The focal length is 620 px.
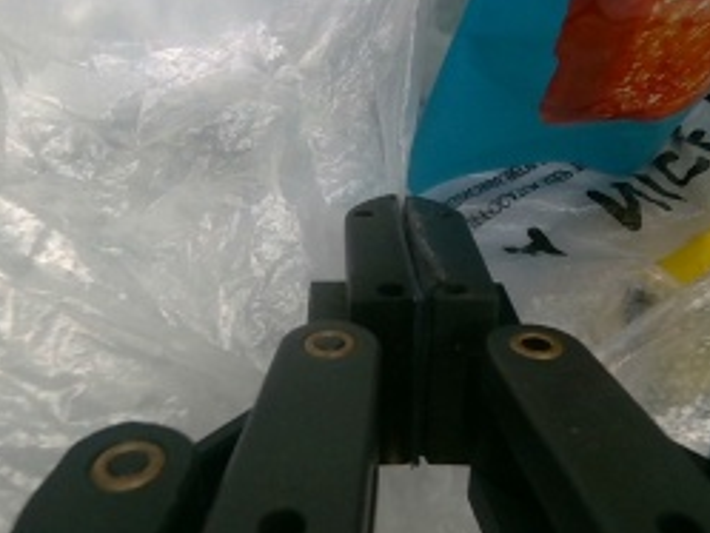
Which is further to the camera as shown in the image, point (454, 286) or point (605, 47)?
point (605, 47)

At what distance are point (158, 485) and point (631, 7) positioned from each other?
3.80 inches

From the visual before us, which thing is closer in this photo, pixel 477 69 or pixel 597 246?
pixel 477 69

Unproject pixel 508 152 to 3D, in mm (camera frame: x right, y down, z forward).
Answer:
(33, -24, 132)

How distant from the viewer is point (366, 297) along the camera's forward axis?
8.4 centimetres

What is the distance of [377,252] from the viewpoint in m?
0.10

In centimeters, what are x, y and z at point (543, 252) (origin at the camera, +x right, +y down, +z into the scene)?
(3.9, -0.3, 12.9)

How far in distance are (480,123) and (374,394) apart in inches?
2.65

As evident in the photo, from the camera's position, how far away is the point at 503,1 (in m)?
0.10

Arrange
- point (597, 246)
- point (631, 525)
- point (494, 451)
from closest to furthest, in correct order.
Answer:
point (631, 525) → point (494, 451) → point (597, 246)

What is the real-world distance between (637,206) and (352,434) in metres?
0.11

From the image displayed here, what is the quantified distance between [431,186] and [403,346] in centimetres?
5.2

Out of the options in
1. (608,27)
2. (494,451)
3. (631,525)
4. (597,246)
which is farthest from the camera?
(597,246)

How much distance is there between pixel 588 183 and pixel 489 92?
0.134 ft

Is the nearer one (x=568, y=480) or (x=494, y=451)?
(x=568, y=480)

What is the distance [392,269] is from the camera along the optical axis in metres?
0.09

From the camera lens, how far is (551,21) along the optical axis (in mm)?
100

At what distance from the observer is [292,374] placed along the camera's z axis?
7.2 cm

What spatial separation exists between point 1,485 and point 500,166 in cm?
11.3

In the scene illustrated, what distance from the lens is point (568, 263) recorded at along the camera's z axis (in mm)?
130

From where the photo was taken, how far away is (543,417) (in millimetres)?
63

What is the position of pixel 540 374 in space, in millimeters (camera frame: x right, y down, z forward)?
(21, 12, 70)

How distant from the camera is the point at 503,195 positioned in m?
0.13
